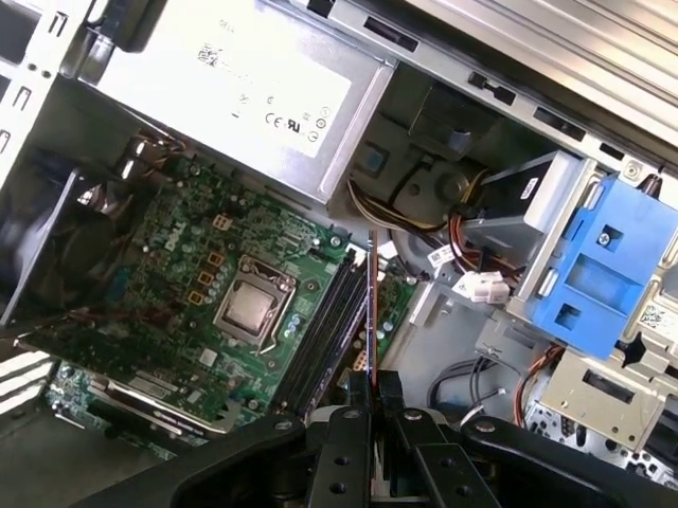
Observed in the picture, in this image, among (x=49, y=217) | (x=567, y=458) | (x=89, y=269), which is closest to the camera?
(x=567, y=458)

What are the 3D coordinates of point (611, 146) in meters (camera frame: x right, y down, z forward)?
(0.133, -0.055, 0.202)

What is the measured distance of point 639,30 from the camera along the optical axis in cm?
35.6

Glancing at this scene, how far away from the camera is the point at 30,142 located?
0.642 ft

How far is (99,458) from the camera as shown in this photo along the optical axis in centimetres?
33.4

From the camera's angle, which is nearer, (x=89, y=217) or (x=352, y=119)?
(x=352, y=119)

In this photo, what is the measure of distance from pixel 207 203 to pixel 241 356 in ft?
0.435

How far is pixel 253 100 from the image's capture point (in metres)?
0.207

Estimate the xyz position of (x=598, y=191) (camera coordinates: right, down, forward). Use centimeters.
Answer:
(12.8, -3.3, 20.6)

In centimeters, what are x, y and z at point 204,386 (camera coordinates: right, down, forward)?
(-10.7, 10.2, 33.0)

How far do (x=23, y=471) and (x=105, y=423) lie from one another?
67 mm

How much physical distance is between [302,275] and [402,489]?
0.258 m

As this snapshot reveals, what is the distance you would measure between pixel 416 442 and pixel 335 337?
9.90 inches

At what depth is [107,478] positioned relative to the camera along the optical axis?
32.0 centimetres

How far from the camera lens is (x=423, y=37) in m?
0.198

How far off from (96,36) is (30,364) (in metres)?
0.254

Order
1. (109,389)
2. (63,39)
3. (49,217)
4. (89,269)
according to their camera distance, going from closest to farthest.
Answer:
(63,39) < (49,217) < (89,269) < (109,389)

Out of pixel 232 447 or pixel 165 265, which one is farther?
pixel 165 265

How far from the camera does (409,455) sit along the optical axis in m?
0.099

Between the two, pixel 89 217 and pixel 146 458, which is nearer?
pixel 89 217

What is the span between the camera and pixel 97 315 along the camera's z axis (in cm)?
35.3

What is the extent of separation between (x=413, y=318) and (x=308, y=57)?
232mm

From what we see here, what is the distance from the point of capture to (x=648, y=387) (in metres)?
0.214
